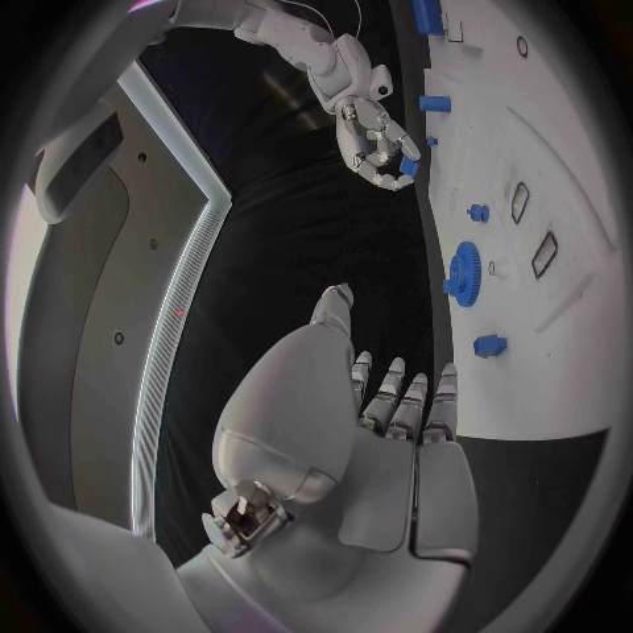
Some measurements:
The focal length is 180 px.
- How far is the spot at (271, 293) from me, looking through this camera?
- around 29.7 in
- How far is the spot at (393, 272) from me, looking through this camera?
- around 21.8 in
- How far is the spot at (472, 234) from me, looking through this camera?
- around 5.2 in
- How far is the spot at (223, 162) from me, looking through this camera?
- around 45.1 in
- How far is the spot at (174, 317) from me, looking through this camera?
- around 39.4 in
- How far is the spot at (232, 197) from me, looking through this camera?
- around 54.6 in
